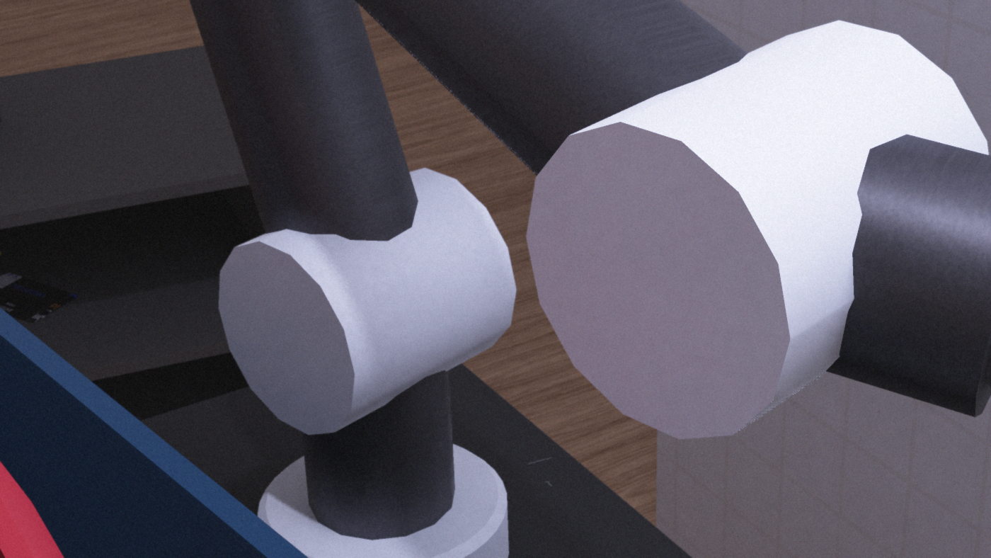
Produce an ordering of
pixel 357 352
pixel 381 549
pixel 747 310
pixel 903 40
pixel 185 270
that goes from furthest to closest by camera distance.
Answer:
pixel 185 270
pixel 381 549
pixel 357 352
pixel 903 40
pixel 747 310

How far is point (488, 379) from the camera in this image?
8.346ft

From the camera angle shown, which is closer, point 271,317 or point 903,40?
point 903,40

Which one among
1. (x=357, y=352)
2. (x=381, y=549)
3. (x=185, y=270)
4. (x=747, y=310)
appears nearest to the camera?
(x=747, y=310)

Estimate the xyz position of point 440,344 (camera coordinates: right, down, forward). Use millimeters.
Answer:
(-23, 28, 781)

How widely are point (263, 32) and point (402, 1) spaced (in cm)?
17.6

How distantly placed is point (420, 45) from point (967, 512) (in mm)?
498

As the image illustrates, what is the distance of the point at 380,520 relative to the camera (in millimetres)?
816

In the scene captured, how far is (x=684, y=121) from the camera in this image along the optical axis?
0.461 m

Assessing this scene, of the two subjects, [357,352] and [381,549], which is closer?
[357,352]

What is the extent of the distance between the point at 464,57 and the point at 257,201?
0.797ft

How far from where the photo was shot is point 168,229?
166.3 cm

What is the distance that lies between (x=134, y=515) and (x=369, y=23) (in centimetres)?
322.2

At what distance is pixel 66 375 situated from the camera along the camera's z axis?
0.690 m

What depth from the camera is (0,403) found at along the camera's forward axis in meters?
0.747

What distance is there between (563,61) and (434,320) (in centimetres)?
26.5

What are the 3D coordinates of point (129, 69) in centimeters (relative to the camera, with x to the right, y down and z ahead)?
(-32.2, -18.5, 162.3)

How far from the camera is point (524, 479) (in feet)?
3.022

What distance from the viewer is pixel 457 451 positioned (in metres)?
0.882

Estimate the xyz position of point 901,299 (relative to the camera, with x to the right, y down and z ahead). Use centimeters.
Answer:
(10.1, 0.5, 46.0)

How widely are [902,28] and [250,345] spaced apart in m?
0.354

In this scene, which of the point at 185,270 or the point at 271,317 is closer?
the point at 271,317

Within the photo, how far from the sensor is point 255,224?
159.9cm
